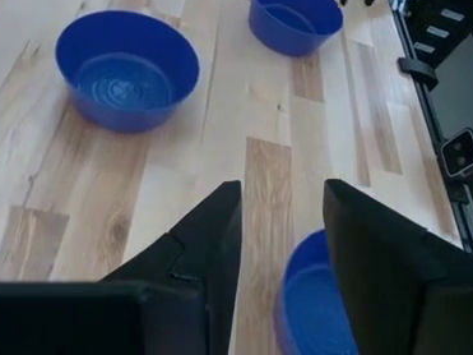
how far is the blue bowl located at [125, 56] away from the gripper tips
No need to be exact.
Answer: 14 inches from the fingertips.
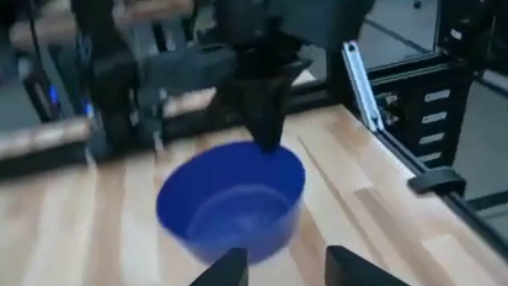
how far is the blue bowl located at [228, 206] away from the gripper tips
No need to be exact.
Answer: 10 inches from the fingertips.
